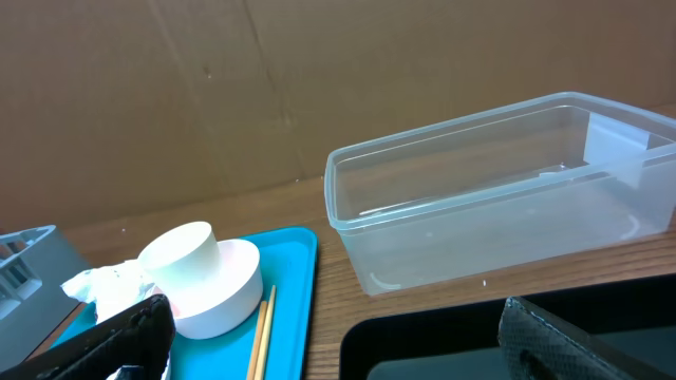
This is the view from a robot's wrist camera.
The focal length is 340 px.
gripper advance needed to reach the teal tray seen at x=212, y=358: 6.2 inches
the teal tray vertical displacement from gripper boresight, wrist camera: 8.4 inches down
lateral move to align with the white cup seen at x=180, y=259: 5.8 inches to the left
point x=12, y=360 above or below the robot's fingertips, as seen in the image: below
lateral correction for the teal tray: left
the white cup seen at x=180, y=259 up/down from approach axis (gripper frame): 4.9 inches down
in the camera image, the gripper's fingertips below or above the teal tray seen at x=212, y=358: above
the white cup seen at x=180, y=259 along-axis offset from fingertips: 7.7 inches
